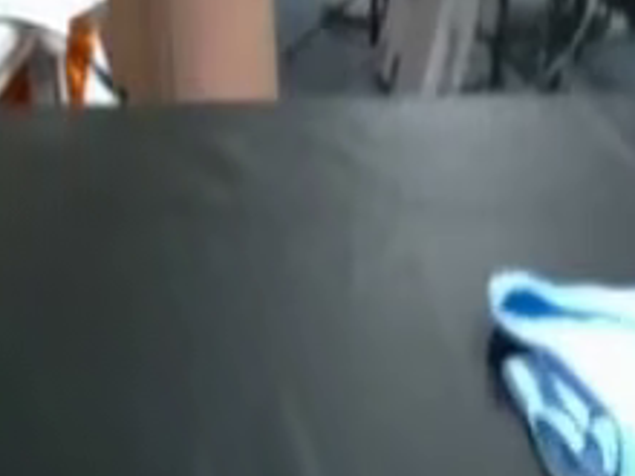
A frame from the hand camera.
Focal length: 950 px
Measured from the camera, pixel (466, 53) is 105 inches away.
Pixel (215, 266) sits 20 inches from the camera.
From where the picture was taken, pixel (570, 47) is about 93 inches away.
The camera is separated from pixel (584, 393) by 14 inches.
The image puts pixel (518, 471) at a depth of 14 inches.
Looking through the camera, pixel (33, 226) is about 22 inches away.
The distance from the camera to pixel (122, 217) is 22 inches.
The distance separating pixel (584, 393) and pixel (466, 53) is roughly 94 inches.
